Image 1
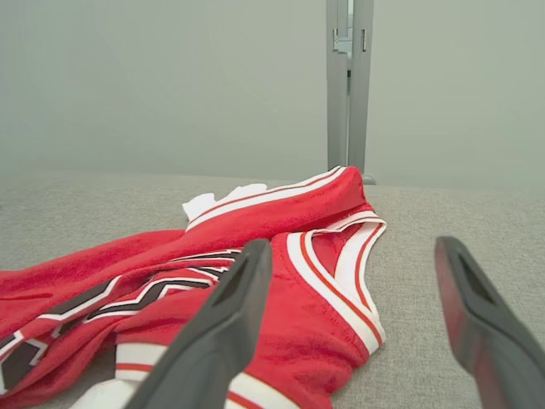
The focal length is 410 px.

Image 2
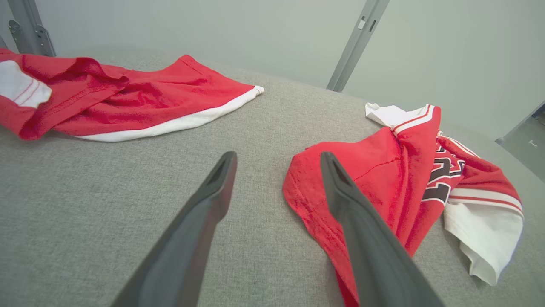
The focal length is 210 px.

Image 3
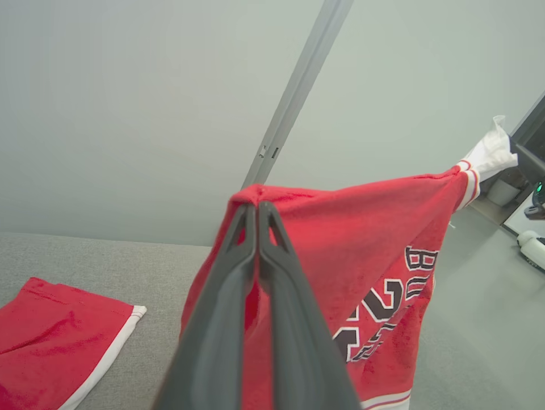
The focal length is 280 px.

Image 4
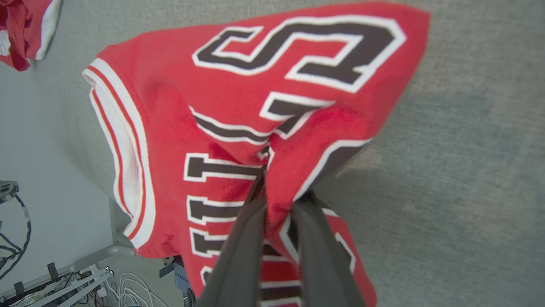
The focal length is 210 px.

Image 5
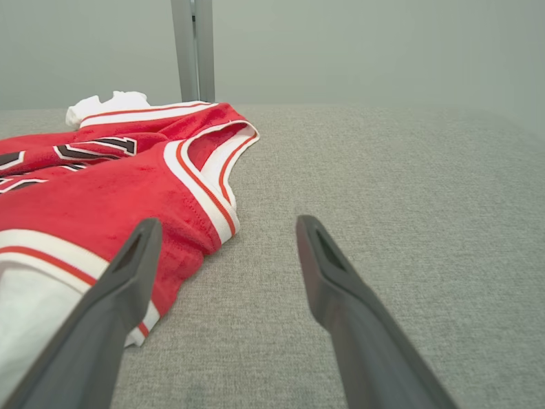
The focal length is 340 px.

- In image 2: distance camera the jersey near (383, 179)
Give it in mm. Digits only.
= 209
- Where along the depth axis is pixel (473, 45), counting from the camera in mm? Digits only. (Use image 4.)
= 81
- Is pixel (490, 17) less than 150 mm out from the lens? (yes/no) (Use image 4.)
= Yes.
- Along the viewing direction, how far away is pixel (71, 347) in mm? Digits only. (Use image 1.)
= 228
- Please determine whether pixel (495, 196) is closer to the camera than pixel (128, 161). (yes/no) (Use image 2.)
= No.
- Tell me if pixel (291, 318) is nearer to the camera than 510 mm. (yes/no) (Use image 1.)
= Yes.
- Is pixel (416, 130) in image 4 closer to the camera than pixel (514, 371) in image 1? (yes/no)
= No.
